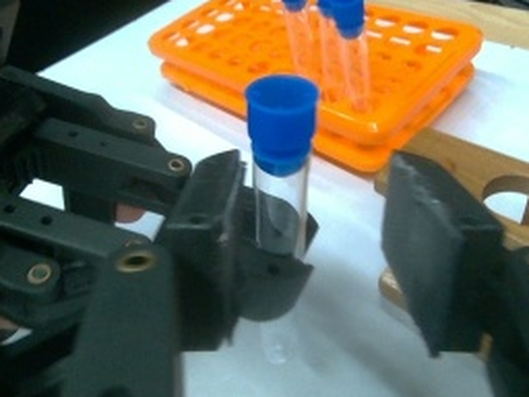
For a 1.1 in opening, is the test tube at <282, 96> narrow enough? yes
The test tube at <282, 96> is how far from the orange plastic rack at <220, 46>? Answer in a sentence. In the real scene, the orange plastic rack at <220, 46> and the test tube at <282, 96> are separated by 11 in, point to point.
What's the distance from my viewpoint to the orange plastic rack at <220, 46>? Answer in a sentence. Measured from the camera, the orange plastic rack at <220, 46> is 14 in away.
